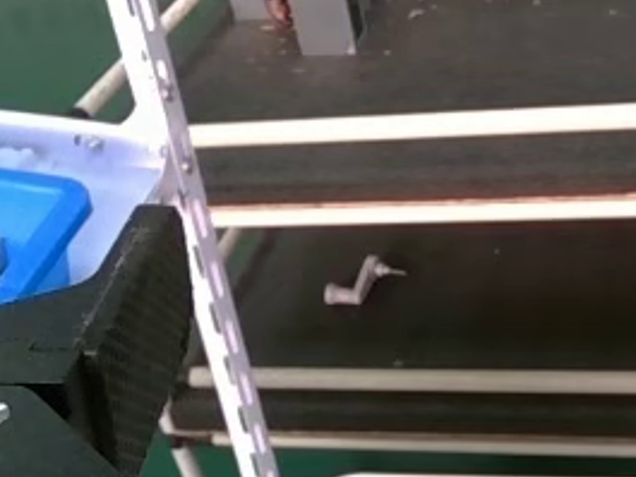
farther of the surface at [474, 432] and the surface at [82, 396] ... surface at [474, 432]
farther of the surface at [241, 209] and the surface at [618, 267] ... surface at [618, 267]
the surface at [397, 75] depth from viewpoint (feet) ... 4.4
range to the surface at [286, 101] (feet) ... 4.4
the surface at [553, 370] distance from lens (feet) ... 4.5
